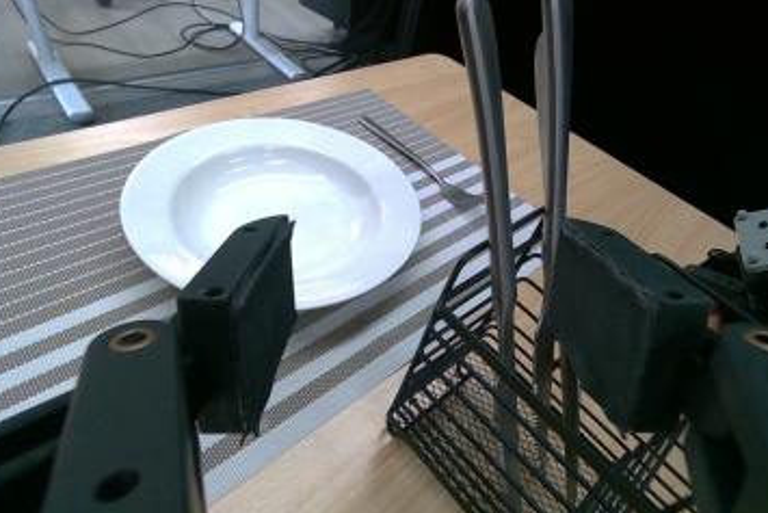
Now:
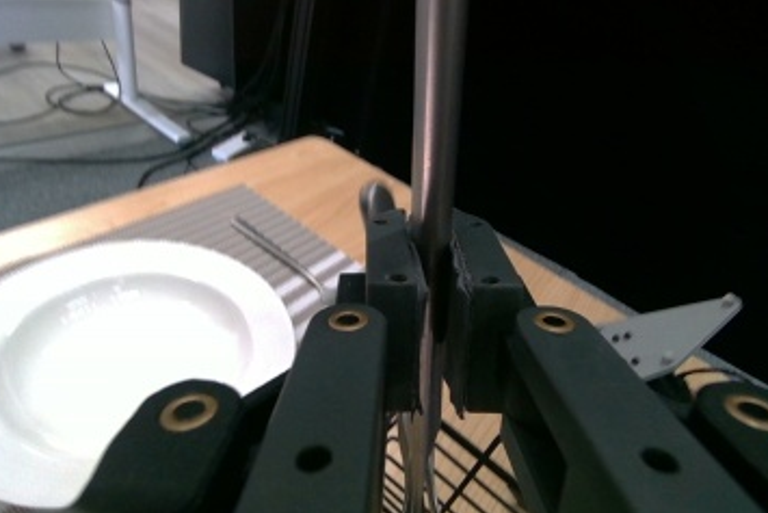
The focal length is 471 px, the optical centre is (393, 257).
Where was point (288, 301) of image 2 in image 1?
[415, 187]
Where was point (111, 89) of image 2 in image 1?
[236, 28]
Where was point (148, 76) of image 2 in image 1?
[268, 16]
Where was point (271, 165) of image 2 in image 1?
[395, 75]
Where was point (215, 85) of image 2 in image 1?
[329, 26]
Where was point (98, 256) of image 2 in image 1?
[248, 127]
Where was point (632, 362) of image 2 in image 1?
out of view
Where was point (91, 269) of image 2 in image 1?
[243, 137]
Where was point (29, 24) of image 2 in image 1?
out of view
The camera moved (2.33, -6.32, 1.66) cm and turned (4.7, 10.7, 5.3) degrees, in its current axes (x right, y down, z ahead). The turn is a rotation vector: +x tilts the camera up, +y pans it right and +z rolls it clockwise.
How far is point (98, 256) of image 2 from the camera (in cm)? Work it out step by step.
In image 1: (248, 127)
Lens distortion: small
Without the rotation = (248, 127) rotated by (-4.7, -10.7, -5.3) degrees = (138, 178)
Parallax in y = 178 − 256 = -78 px
Pixels from centre = 178 − 257 = -79 px
Depth = (focal length × move down − pixels from centre × move ahead) ÷ parallax = (471 × (-6.32) − (-79) × 1.66) ÷ (-78) = (-2976.72 − (-131.14)) ÷ (-78) = -2845.58 ÷ (-78) = 36.5 cm
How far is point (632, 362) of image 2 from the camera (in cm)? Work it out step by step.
In image 1: out of view, so can't triangulate
Depth ≈ 28.8 cm
